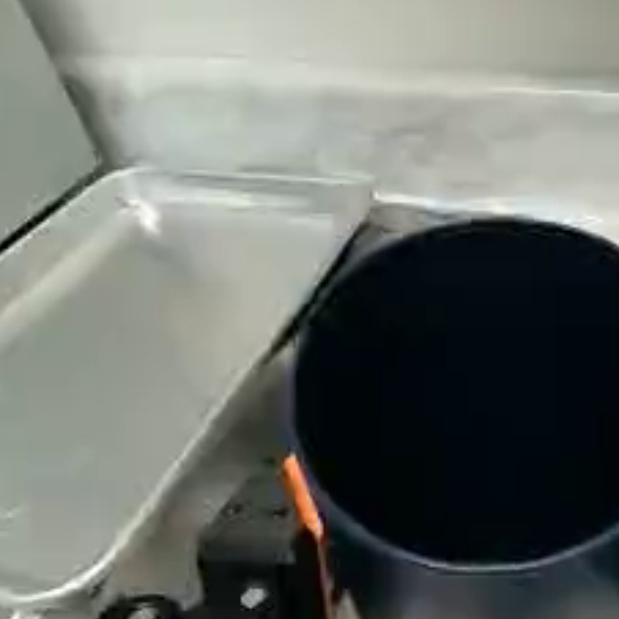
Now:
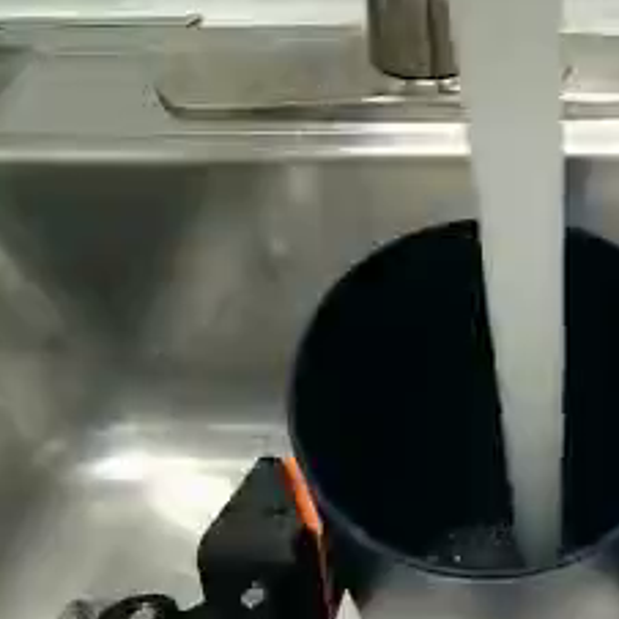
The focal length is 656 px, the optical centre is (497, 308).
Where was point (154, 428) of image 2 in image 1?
hidden
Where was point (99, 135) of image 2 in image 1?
hidden
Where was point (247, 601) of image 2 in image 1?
on the gripper
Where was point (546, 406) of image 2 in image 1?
out of view
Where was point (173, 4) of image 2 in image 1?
[508, 204]
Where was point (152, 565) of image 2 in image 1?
out of view
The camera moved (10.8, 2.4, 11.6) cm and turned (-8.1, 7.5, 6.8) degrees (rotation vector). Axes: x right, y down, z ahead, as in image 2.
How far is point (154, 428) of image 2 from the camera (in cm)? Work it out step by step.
Match in image 1: hidden, so can't triangulate
Depth ≈ 39.6 cm
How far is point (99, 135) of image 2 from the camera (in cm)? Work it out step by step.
Match in image 1: hidden, so can't triangulate
Depth ≈ 29.1 cm
